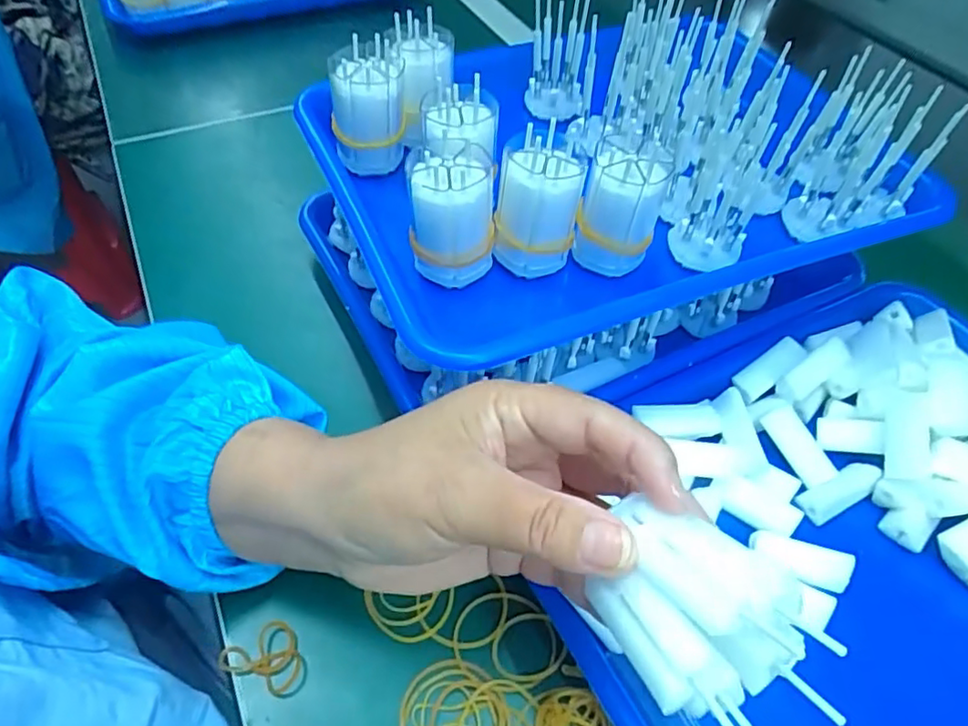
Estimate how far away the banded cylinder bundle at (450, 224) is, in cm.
29.6
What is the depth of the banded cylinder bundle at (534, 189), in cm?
30.5
